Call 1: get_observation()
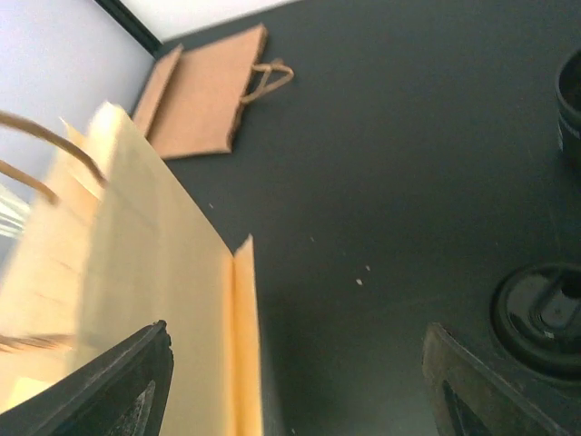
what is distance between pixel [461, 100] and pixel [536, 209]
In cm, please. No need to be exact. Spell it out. Fifteen centimetres
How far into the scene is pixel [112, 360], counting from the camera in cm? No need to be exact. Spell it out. Seven centimetres
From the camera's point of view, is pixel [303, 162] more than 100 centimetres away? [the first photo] No
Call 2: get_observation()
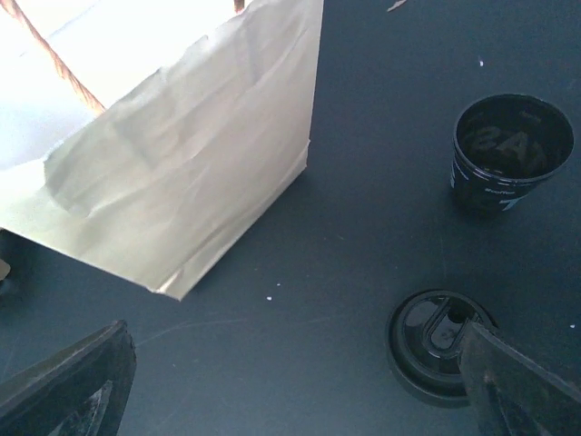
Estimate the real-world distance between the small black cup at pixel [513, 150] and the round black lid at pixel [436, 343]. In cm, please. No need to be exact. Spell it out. Twenty-one centimetres
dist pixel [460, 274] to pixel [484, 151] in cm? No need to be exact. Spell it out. Thirteen centimetres
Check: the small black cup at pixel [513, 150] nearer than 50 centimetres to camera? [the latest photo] Yes
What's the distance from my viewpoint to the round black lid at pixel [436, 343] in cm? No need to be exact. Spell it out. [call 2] Twenty-seven centimetres
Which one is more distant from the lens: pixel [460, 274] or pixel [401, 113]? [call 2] Pixel [401, 113]
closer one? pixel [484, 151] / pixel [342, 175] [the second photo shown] Pixel [484, 151]
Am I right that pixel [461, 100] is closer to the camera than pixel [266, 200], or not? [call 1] Yes
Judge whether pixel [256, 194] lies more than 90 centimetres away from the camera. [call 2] No
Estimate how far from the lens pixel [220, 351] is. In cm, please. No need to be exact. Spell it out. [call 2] Thirty-seven centimetres
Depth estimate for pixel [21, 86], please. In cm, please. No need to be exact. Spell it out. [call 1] Sixty-seven centimetres
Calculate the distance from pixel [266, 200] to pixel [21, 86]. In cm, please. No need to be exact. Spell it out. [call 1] Fifty-six centimetres
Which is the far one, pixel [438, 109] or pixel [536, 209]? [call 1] Pixel [438, 109]
